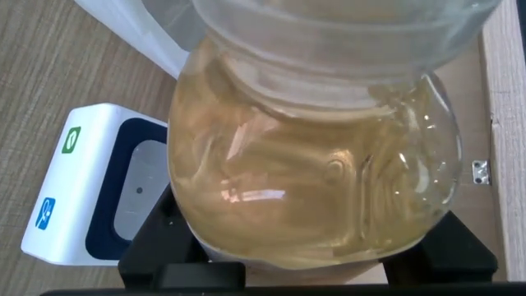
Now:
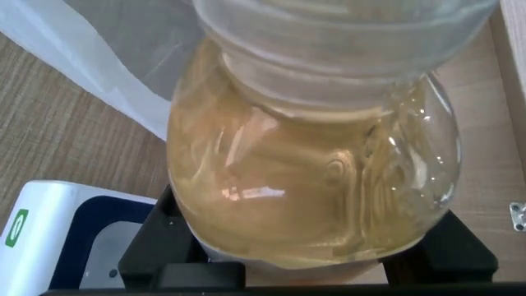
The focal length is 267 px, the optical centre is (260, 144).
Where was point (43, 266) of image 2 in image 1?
[98, 166]
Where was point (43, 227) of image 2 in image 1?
[96, 137]
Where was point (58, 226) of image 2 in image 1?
[107, 137]
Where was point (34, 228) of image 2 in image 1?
[88, 138]
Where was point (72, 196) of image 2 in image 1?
[116, 115]
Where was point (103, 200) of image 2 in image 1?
[138, 121]
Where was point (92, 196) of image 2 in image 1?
[130, 118]
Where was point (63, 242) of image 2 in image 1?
[111, 149]
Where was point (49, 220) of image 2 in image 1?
[100, 133]
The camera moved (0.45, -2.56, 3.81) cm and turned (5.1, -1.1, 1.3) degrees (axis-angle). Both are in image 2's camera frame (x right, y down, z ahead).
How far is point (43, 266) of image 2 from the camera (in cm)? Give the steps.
In image 1: (98, 166)
Lens distortion: small
Corrected for the turn = (98, 166) rotated by (-5.1, 1.1, -1.3) degrees = (104, 193)
Disparity in y = 193 - 266 = -73 px
Pixels from centre = 193 - 144 = 49 px
Depth = (focal length × move down - pixels from centre × move ahead) / disparity = (267 × (-2.56) - 49 × 3.81) / (-73) = (-683.52 - 186.69) / (-73) = -870.21 / (-73) = 11.9 cm
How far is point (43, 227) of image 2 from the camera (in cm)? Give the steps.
In image 1: (96, 137)
Lens distortion: small
Corrected for the turn = (96, 137) rotated by (-5.1, 1.1, -1.3) degrees = (103, 164)
Disparity in y = 164 - 227 = -63 px
Pixels from centre = 164 - 144 = 20 px
Depth = (focal length × move down - pixels from centre × move ahead) / disparity = (267 × (-2.56) - 20 × 3.81) / (-63) = (-683.52 - 76.2) / (-63) = -759.72 / (-63) = 12.1 cm
